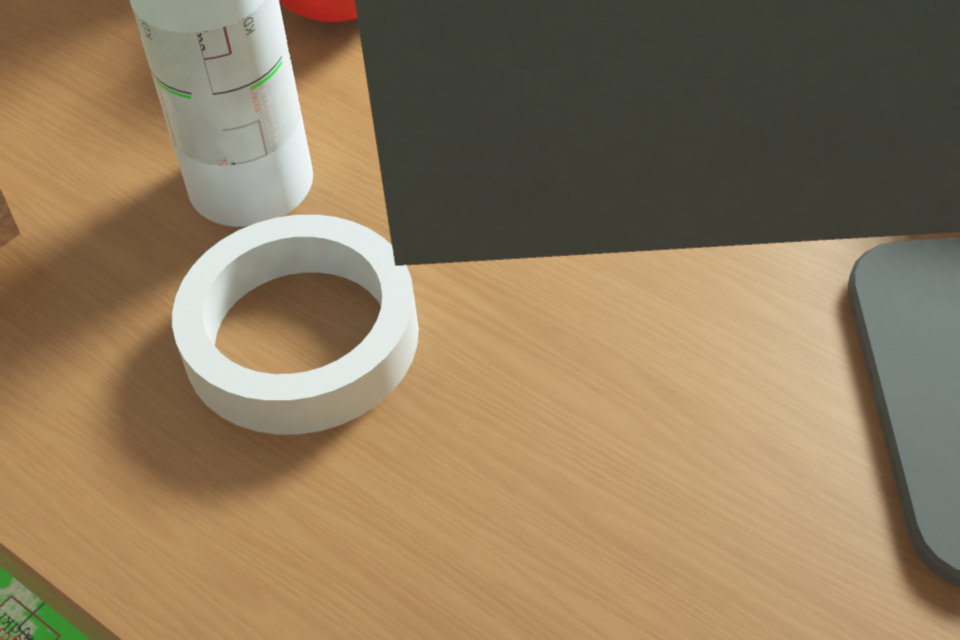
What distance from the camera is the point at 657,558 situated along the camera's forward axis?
1.806 feet

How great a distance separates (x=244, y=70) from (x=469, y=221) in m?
0.168

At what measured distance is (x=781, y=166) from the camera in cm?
47.1

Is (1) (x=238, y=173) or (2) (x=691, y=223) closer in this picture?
(2) (x=691, y=223)

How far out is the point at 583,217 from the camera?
1.598 ft

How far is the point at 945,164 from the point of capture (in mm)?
473

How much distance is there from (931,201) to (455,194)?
0.160 metres

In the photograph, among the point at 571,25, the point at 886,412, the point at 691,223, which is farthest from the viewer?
the point at 886,412

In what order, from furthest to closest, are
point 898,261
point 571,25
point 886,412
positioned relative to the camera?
point 898,261, point 886,412, point 571,25

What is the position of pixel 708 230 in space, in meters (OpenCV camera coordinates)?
(0.078, -0.031, 0.494)

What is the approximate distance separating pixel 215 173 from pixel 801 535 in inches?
11.75

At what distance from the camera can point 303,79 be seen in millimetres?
736

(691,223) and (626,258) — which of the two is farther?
(626,258)

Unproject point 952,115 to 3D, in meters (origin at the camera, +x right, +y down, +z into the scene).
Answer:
(0.149, -0.065, 0.456)

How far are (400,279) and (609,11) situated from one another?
0.722ft

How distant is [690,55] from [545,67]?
4.4 centimetres

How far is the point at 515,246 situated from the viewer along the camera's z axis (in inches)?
19.57

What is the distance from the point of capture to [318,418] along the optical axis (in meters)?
0.590

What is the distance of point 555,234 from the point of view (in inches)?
19.41

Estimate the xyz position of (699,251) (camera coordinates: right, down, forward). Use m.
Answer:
(0.098, -0.031, 0.648)

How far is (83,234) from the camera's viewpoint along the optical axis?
2.216 ft

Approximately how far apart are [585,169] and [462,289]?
0.180 m

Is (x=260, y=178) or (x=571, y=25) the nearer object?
(x=571, y=25)
